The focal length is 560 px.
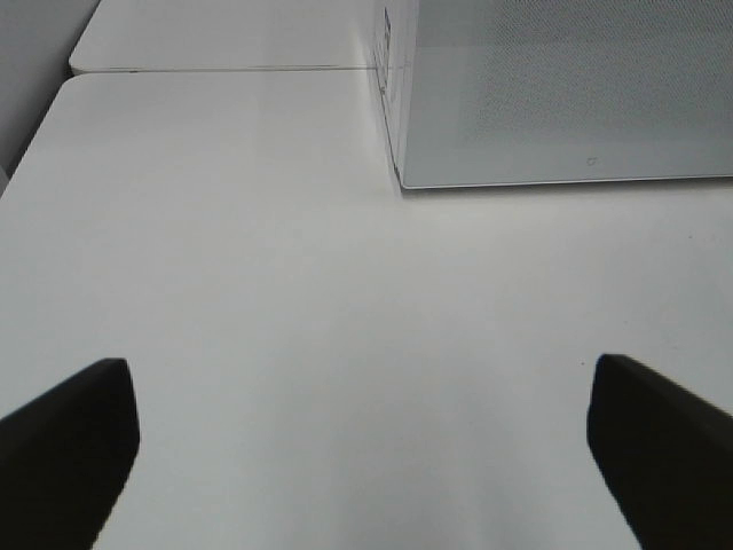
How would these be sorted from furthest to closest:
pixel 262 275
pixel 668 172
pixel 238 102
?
pixel 238 102
pixel 668 172
pixel 262 275

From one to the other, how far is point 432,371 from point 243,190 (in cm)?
25.5

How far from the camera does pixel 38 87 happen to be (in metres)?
0.645

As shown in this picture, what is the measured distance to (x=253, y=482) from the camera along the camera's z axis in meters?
0.340

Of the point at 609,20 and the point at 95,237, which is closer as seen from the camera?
the point at 609,20

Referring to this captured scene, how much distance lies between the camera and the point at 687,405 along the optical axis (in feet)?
0.313

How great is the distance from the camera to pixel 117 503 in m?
0.331

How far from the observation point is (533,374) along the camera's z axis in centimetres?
39.8

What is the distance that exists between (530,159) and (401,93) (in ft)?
0.431

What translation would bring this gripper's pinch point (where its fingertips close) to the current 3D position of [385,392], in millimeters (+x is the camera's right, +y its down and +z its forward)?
(15, 65, 263)

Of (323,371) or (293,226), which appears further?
(293,226)

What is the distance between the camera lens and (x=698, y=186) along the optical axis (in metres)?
0.539

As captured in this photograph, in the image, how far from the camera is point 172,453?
35.3cm

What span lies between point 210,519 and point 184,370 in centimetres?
10.5

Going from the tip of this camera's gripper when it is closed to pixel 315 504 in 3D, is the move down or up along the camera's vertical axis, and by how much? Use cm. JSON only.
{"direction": "down", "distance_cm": 11.6}

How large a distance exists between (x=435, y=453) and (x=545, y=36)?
0.994 ft

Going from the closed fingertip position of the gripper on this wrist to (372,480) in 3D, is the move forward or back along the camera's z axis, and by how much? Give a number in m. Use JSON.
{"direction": "forward", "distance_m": 0.220}

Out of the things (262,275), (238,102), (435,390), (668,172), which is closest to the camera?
(435,390)

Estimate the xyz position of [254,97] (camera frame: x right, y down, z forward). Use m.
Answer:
(-0.125, -0.174, 0.647)

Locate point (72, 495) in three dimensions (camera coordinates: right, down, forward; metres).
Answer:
(-0.049, 0.041, 0.096)

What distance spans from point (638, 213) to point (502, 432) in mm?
263

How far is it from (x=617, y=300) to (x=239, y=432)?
299 mm

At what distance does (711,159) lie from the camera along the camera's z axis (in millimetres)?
514

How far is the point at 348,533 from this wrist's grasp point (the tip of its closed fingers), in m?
0.236

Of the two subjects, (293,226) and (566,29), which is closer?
(566,29)

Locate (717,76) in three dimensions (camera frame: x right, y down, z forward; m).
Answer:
(0.279, -0.137, 0.450)

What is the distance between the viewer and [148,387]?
0.385 m
